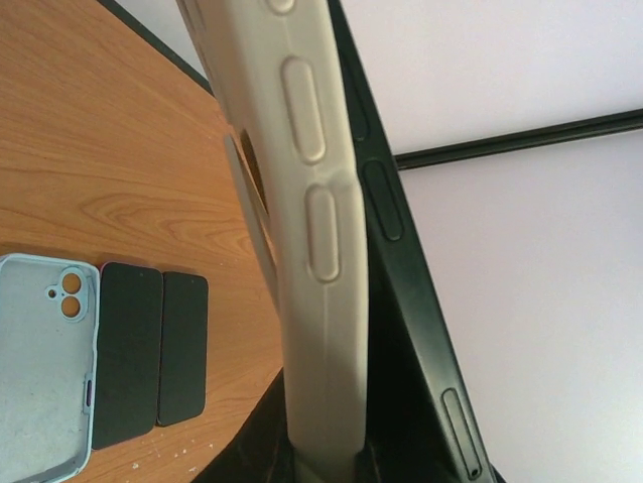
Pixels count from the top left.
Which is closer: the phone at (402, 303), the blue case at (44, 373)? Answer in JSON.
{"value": "phone"}
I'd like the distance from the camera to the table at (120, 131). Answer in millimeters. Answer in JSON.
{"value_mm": 364}
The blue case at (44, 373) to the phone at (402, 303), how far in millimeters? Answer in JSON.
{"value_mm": 303}
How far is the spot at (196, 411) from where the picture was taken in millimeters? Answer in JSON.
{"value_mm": 405}
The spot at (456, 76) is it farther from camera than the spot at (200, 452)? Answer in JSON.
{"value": true}
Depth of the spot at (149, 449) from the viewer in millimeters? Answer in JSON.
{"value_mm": 350}
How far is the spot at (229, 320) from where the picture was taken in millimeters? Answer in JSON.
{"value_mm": 496}
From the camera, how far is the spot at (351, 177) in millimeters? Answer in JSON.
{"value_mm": 49}
